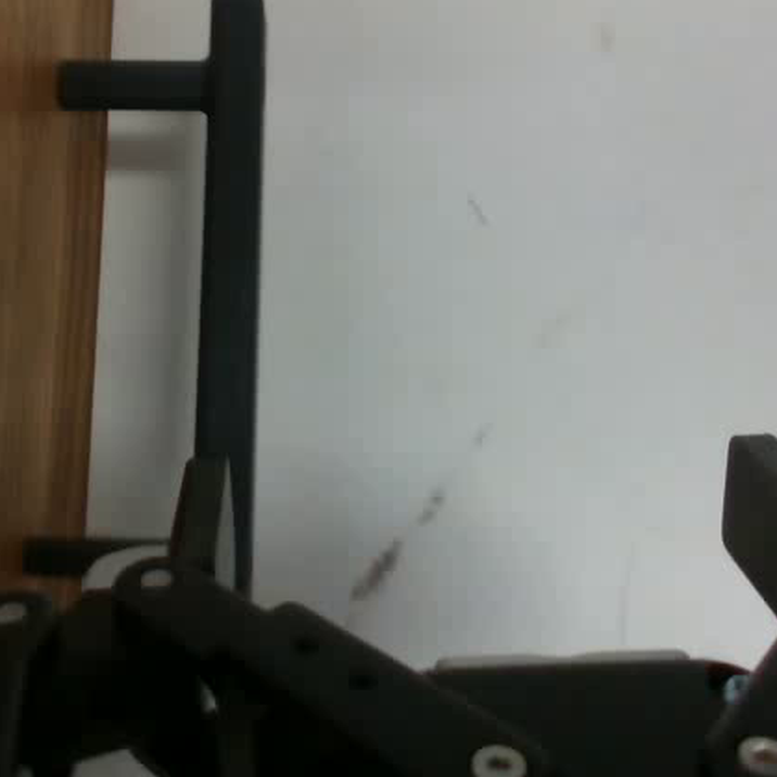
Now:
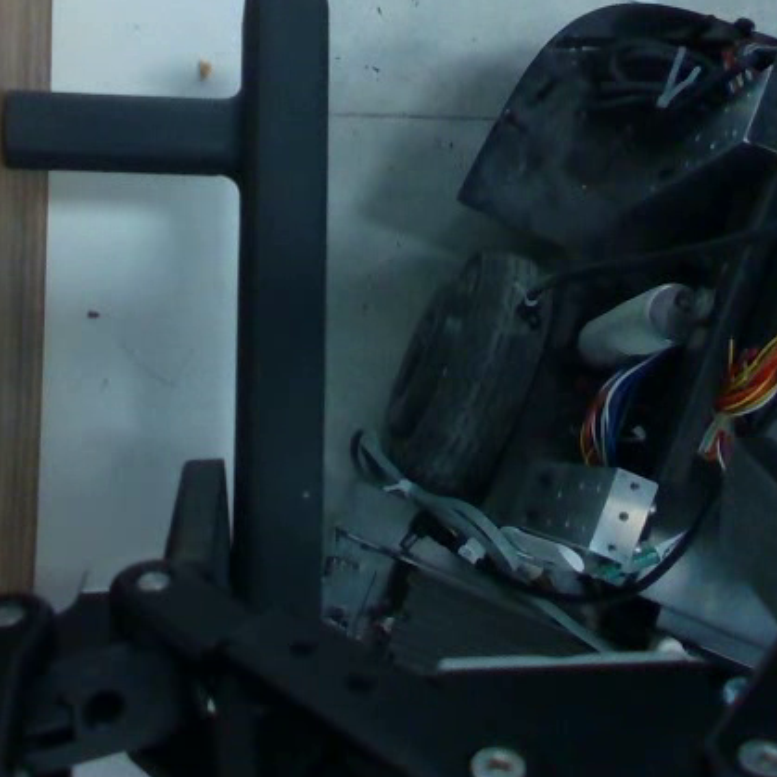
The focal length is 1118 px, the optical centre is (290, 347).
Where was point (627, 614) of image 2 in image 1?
out of view
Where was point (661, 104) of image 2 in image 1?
out of view
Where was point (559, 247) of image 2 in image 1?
out of view
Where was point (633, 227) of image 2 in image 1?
out of view
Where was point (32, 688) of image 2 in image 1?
on the gripper
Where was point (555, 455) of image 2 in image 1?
out of view
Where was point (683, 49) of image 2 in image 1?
out of view
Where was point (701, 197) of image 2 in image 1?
out of view
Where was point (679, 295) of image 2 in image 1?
out of view
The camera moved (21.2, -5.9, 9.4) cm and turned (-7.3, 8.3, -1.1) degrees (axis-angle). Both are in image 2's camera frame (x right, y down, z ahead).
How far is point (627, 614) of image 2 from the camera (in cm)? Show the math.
In image 1: out of view, so can't triangulate
Depth by eye ≈ 63.6 cm
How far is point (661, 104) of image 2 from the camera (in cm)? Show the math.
In image 1: out of view, so can't triangulate
Depth by eye ≈ 64.7 cm
